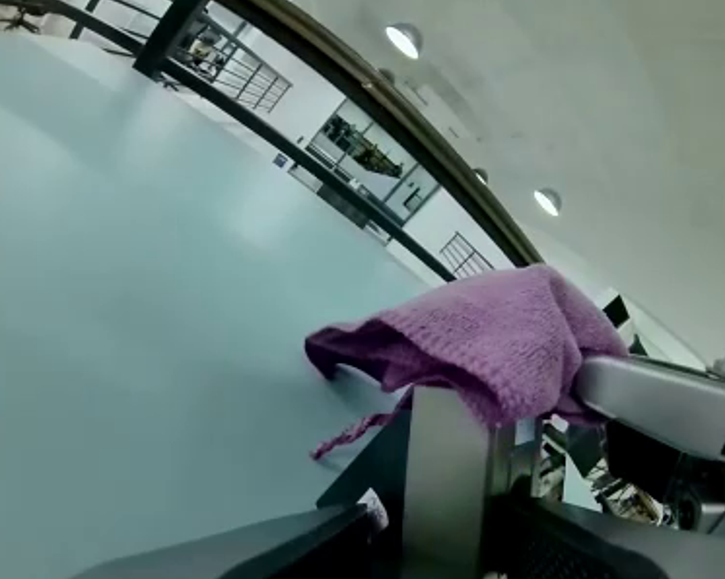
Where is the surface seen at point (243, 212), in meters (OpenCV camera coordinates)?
(-0.128, -0.084, 0.324)

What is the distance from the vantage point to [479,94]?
15.288 ft

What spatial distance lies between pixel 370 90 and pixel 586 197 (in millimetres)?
4962

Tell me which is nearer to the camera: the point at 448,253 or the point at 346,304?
the point at 346,304

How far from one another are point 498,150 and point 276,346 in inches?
253.53

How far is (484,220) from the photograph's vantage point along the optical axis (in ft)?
2.415

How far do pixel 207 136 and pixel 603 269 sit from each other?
19.168 feet

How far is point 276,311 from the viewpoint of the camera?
0.228 m

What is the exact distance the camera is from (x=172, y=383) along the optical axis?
129mm

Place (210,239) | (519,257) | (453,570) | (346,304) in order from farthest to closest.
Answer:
(519,257), (346,304), (210,239), (453,570)

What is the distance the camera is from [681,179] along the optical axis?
212.1 cm

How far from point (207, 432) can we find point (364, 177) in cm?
779.6

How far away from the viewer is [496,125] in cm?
485.4

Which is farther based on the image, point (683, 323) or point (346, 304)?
point (683, 323)

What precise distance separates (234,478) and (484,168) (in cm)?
714.6

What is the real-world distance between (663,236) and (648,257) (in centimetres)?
50.8

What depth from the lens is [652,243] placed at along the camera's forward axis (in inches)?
116.95

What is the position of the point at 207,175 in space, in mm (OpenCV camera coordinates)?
(-179, -132, 333)

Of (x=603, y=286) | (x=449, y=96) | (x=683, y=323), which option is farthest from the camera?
(x=449, y=96)

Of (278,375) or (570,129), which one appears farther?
(570,129)

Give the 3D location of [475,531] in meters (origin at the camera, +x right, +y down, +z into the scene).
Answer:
(0.029, 0.069, 0.061)

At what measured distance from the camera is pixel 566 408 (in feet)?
0.345

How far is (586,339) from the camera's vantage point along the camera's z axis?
10.8 centimetres
